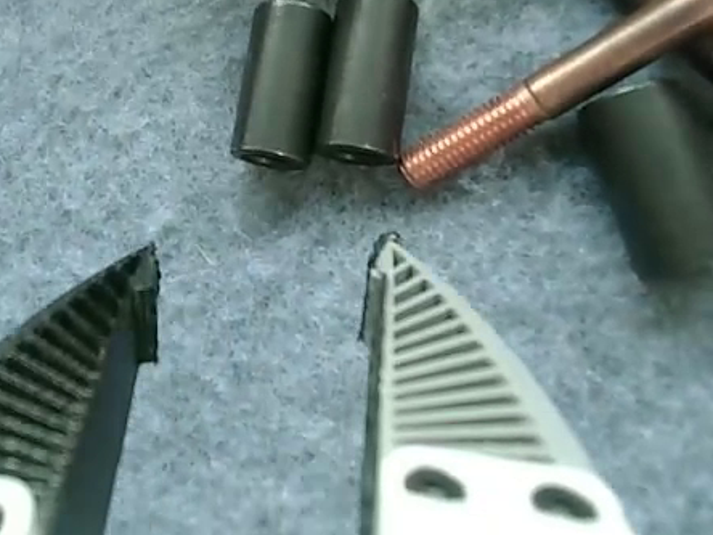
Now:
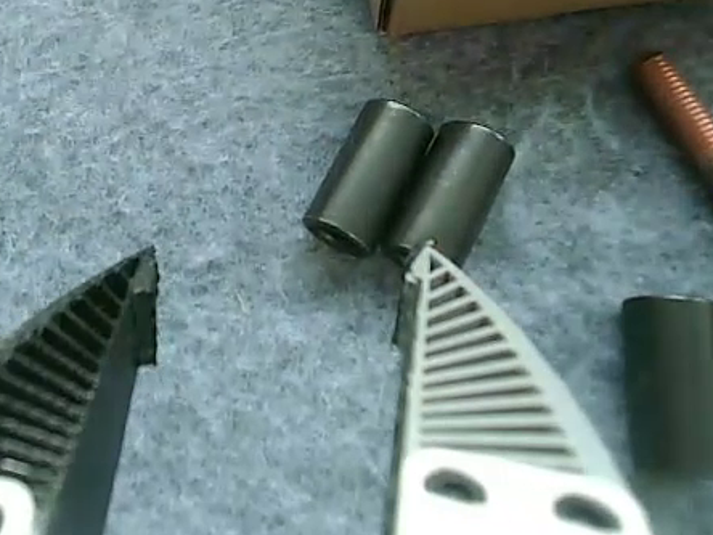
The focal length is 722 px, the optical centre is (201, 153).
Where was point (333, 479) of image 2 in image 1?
[347, 397]
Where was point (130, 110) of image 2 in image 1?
[44, 107]
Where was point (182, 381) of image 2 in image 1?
[176, 352]
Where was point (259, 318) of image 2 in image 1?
[228, 266]
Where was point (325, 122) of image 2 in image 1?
[228, 47]
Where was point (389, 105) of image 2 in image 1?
[274, 4]
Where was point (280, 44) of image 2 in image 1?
out of view
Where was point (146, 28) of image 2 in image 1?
[32, 20]
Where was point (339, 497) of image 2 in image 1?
[357, 410]
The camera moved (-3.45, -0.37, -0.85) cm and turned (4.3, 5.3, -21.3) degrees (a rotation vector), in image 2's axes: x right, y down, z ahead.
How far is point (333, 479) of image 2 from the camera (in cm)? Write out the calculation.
Match in image 1: (347, 397)
Lens distortion: small
Without the rotation = (347, 397) rotated by (-4.3, -5.3, 21.3) degrees = (173, 481)
Parallax in x = 173 − 333 = -160 px
Pixels from centre = 173 − 201 = -28 px
Depth = (focal length × move right − pixels from centre × move ahead) ÷ parallax = (722 × (-3.45) − (-28) × (-0.85)) ÷ (-160) = (-2490.9 − 23.8) ÷ (-160) = -2514.7 ÷ (-160) = 15.7 cm
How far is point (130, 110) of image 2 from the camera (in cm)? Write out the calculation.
Match in image 1: (44, 107)
Lens distortion: small
Without the rotation = (44, 107) rotated by (-4.3, -5.3, 21.3) degrees = (-7, 92)
Parallax in x = -7 − 130 = -137 px
Pixels from centre = -7 − 201 = -208 px
Depth = (focal length × move right − pixels from centre × move ahead) ÷ parallax = (722 × (-3.45) − (-208) × (-0.85)) ÷ (-137) = (-2490.9 − 176.8) ÷ (-137) = -2667.7 ÷ (-137) = 19.5 cm
